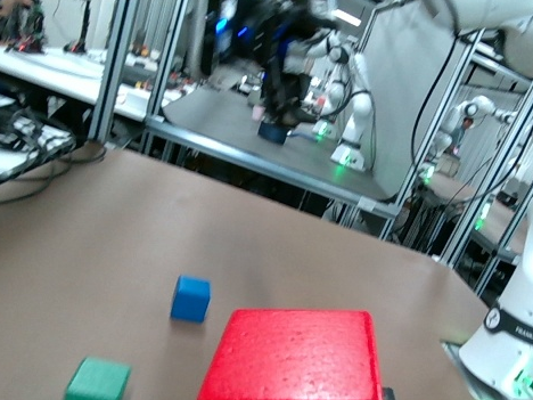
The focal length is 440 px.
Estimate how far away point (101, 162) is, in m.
1.164
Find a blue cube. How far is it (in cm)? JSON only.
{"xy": [191, 296], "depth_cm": 66.6}
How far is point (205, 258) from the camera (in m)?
0.898
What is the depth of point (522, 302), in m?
0.840
